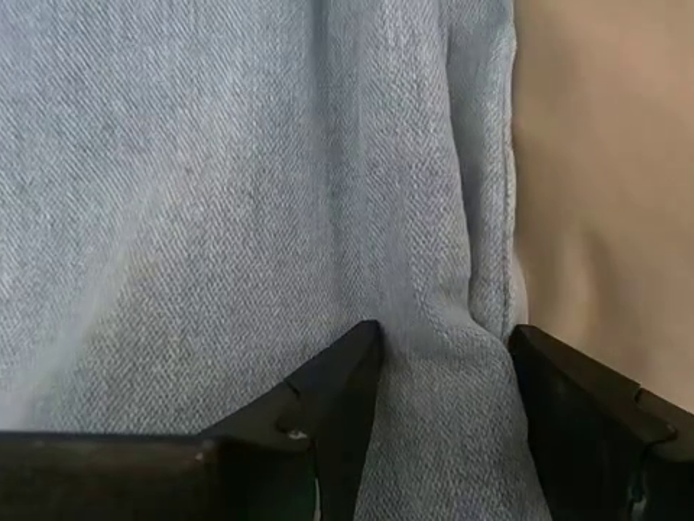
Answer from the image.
Operator: Using depth, how far is pixel <91, 371> from pixel <631, 206>? (in meters)
Robot: ~0.143 metres
Operator: Distance between pixel <197, 219> and pixel <554, 219> please
(in meters)
Robot: ~0.093 metres
Operator: Could you check if pixel <631, 206> is closer to the camera than 0.2 metres?
Robot: yes
Operator: Pixel <239, 152> is how far from pixel <691, 203>? (in meters)
Robot: ~0.124 metres
Operator: distance from camera to pixel <691, 203>? (in meters)
Robot: ~0.122 metres
Operator: How far into the scene is pixel <197, 219>, counting from the camera? (in meters)
Robot: ~0.119 metres
Operator: How far is pixel <239, 152> from me, looking through this camera? (in meters)
Robot: ~0.122 metres
Operator: How far into the scene is pixel <197, 365>, counting from the camera? (in meters)
Robot: ~0.114 metres
